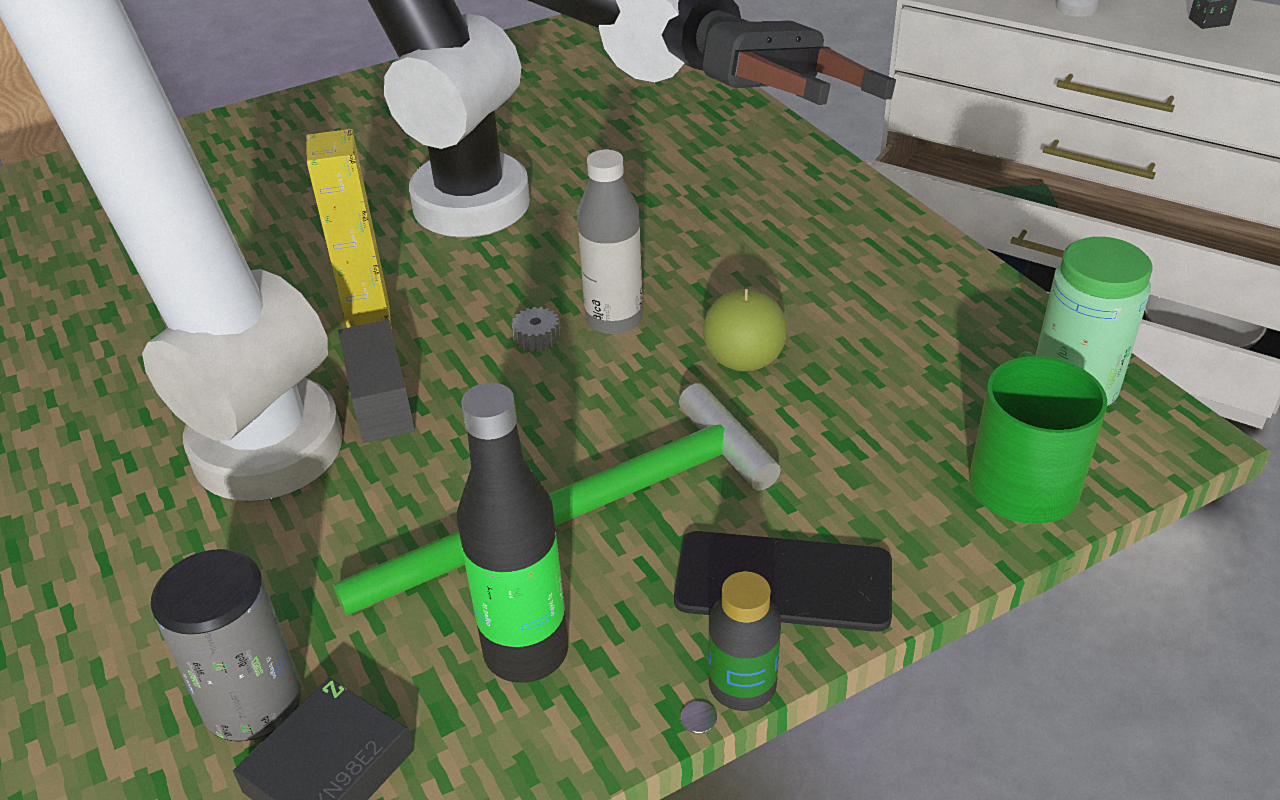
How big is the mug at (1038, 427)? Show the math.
Physical size ≈ 12.5 cm
Opposite edges: (1016, 520), (1056, 359)
Size in the image = √((1056 − 1016)² + (520 − 359)²) = 166 px
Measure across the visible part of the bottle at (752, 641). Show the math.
Physical size ≈ 4.4 cm
Opposite edges: (709, 641), (779, 641)
Size in the image = 779 − 709 = 70 px
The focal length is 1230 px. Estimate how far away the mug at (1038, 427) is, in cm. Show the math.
Depth = focal length × physical size / size in the image = 1230 × 12.5 / 166 = 92.6 cm
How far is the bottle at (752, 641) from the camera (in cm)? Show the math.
Depth = focal length × physical size / size in the image = 1230 × 4.4 / 70 = 77.3 cm
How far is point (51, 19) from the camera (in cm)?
76.9
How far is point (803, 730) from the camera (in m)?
1.563
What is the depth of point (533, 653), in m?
0.819
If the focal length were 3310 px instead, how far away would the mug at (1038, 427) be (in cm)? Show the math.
Depth = focal length × physical size / size in the image = 3310 × 12.5 / 166 = 249.2 cm
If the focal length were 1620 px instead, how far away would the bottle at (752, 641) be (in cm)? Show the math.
Depth = focal length × physical size / size in the image = 1620 × 4.4 / 70 = 101.8 cm
